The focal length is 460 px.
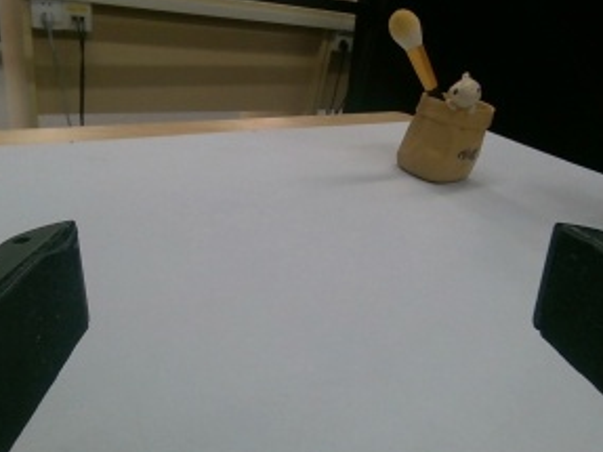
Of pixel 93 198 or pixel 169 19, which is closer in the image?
pixel 93 198

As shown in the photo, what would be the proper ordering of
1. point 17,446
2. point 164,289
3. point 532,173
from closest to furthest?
point 17,446 < point 164,289 < point 532,173

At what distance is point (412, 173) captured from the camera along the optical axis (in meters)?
0.485

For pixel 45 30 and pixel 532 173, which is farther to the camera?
pixel 45 30

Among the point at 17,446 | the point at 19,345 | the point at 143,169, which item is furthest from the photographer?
the point at 143,169

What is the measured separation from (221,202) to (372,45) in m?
1.507

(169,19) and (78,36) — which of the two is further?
(169,19)

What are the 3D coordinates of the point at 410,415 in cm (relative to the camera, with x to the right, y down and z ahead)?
(4.8, 8.4, 20.5)

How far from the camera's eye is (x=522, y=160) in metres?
0.607

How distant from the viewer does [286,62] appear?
6.358ft

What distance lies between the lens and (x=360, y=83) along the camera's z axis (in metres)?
1.754

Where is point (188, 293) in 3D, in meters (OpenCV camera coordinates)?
(-0.063, 0.037, 0.247)

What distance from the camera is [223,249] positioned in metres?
0.292

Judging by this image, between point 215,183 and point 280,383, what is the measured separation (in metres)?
0.212

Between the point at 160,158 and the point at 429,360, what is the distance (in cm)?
28.3

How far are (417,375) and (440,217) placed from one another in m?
0.204

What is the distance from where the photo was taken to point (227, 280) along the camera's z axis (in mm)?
265

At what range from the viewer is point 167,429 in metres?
0.172

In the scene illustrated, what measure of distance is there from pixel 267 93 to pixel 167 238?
1770 millimetres

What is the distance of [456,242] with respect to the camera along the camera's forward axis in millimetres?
367

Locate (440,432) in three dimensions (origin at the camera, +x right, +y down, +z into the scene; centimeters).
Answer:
(5.9, 8.9, 20.0)

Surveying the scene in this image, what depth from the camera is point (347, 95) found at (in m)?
1.821

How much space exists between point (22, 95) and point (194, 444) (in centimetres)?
167.8
